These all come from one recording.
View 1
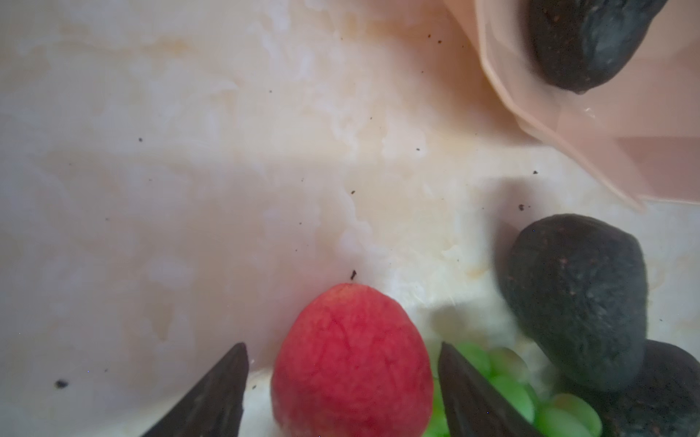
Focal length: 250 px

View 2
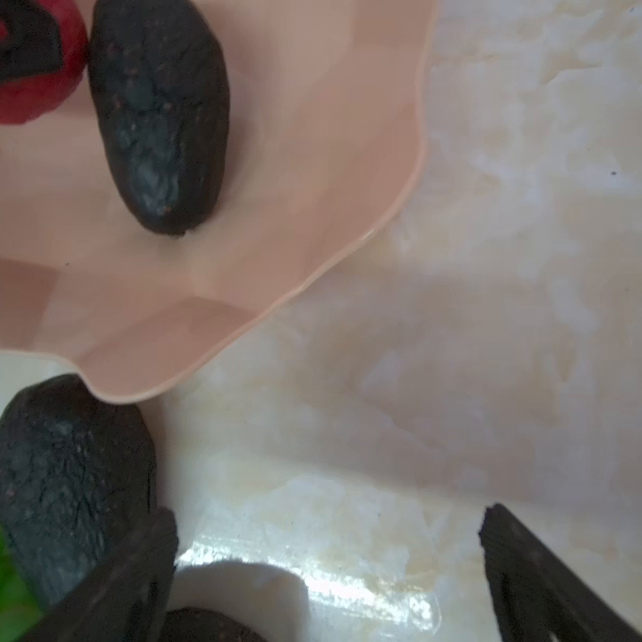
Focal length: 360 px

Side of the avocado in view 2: left.
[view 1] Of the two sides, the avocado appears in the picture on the right.
